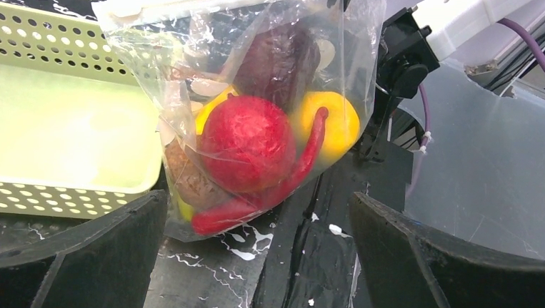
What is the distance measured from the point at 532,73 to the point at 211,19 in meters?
0.850

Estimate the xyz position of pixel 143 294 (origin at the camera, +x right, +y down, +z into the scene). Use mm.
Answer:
(-52, 57, 120)

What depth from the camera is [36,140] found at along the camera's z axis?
1.060ft

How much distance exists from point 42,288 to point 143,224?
0.056 meters

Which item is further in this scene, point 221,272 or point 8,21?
point 8,21

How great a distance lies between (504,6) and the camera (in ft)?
1.161

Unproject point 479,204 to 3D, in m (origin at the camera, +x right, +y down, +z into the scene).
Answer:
(0.302, 0.075, 0.455)

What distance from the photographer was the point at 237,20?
0.185 meters

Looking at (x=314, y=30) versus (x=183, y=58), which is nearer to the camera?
(x=183, y=58)

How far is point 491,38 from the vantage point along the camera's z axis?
0.634 metres

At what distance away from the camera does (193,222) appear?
246 mm

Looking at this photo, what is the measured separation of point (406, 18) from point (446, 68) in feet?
1.108

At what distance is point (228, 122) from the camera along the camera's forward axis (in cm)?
20.8

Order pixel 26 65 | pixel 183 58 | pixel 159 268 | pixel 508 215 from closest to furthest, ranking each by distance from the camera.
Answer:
1. pixel 183 58
2. pixel 159 268
3. pixel 26 65
4. pixel 508 215

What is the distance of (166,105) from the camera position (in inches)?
7.52

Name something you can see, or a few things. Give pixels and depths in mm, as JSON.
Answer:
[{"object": "red chilli", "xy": [264, 198], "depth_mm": 240}, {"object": "bag", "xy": [250, 109], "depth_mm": 213}, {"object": "bright red ball", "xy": [248, 142], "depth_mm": 211}]

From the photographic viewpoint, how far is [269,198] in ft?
0.795

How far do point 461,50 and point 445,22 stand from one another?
1.228ft
